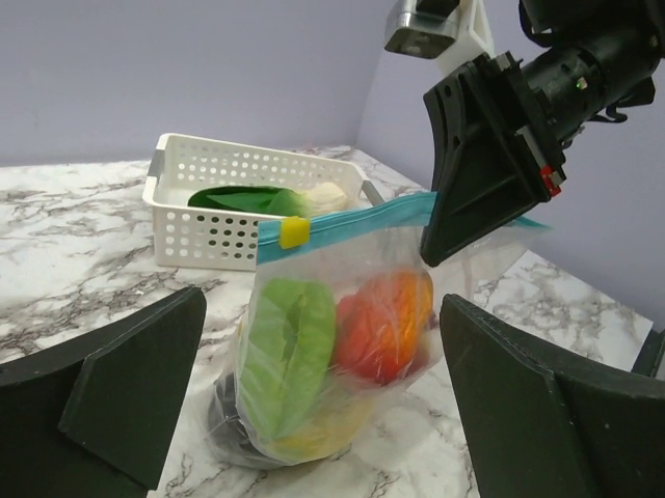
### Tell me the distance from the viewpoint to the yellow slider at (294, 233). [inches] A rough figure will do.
6

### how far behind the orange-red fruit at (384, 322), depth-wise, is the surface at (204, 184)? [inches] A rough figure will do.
15

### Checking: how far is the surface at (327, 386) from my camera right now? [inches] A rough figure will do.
9

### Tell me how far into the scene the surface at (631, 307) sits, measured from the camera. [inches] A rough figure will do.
27

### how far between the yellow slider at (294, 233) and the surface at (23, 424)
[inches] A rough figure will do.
4

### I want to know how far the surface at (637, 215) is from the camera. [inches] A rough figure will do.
26

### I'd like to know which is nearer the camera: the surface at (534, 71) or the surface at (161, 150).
surface at (534, 71)

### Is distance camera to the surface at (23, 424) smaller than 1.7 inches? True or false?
false

